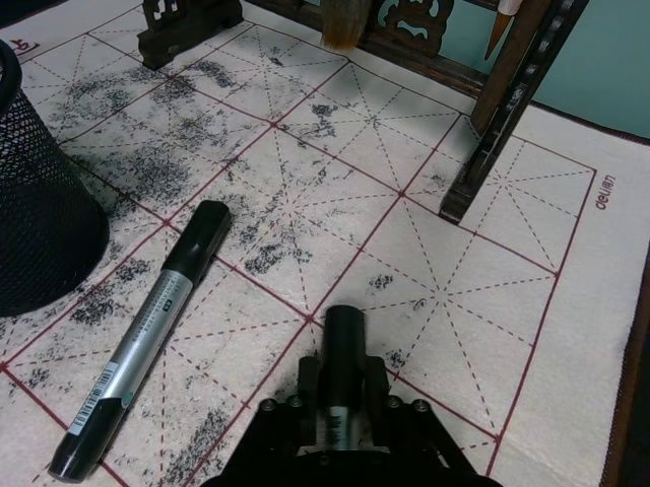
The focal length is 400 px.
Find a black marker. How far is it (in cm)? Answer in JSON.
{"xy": [95, 423], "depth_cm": 15.5}
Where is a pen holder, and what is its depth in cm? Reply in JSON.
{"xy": [53, 223], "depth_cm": 17.6}
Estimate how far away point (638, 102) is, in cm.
27.7
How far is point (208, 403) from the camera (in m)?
0.174
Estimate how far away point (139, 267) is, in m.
0.208
